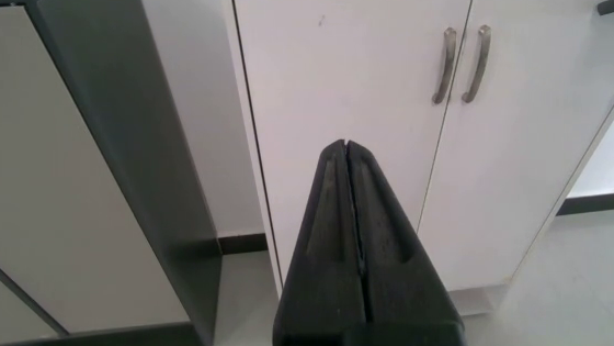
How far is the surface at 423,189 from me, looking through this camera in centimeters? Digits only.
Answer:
41.5
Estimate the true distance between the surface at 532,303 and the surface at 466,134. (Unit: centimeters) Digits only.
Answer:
46.6
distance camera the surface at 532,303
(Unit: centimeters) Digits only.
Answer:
64.9
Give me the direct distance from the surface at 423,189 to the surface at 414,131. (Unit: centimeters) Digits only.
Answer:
8.6
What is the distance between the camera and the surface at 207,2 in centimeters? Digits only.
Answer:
45.7
